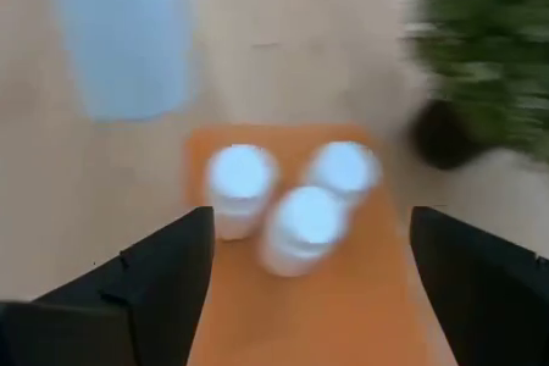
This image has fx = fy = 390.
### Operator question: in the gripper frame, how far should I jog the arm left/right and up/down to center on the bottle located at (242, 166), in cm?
You'd move 2.8 centimeters to the left and 3.1 centimeters down.

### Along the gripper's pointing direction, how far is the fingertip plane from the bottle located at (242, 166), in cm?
11.5 centimeters more.

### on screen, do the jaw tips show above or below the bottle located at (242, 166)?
In the 2D image, the jaw tips are below the bottle located at (242, 166).

